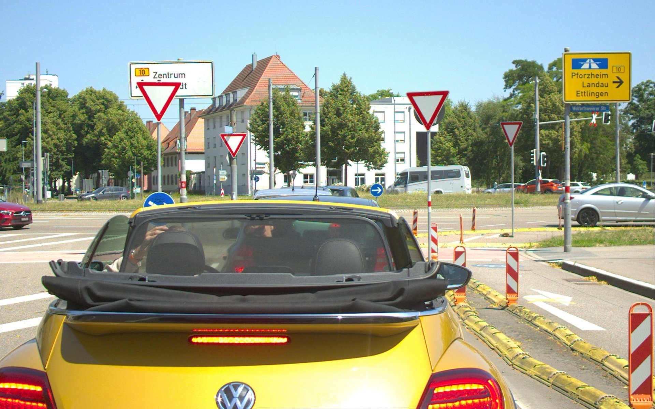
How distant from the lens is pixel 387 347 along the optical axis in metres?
3.51

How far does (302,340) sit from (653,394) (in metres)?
4.53

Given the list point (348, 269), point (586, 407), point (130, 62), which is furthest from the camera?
point (130, 62)

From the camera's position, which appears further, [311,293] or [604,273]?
[604,273]

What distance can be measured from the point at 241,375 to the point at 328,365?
0.26m

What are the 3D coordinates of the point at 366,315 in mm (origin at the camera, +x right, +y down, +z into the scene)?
(129, 360, 3689)

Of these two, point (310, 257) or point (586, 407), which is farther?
point (586, 407)

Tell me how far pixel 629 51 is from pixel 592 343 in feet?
52.3

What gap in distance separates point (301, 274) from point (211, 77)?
21.2m

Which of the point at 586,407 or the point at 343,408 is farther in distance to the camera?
the point at 586,407

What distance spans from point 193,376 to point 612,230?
1242 inches

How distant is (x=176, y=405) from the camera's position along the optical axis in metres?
3.35

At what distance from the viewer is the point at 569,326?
12955 millimetres

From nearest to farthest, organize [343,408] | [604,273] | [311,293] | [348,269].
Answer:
[343,408] < [311,293] < [348,269] < [604,273]

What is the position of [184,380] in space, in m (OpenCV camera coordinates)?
(-0.41, 0.52, 3.42)

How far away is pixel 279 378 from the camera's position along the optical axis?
3.45 m

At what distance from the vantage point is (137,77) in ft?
81.9

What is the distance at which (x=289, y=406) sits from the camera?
10.9ft

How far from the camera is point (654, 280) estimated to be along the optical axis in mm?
17477

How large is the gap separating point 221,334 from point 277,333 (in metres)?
0.17

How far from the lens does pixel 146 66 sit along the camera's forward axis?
1000 inches

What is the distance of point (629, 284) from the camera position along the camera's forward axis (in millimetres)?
17853

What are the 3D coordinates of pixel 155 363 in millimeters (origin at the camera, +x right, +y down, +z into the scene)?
(-501, 481, 3455)
